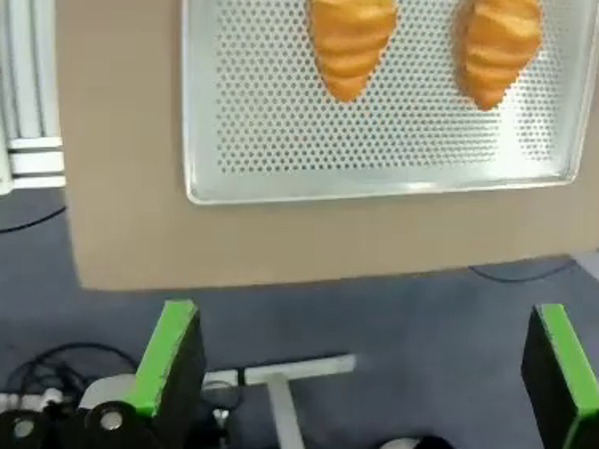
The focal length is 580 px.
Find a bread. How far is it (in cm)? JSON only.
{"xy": [353, 13], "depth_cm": 45.0}
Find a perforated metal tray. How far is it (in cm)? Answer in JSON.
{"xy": [267, 136], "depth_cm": 51.2}
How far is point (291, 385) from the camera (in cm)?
174.7
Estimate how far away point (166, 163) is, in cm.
49.7
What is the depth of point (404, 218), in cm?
58.3
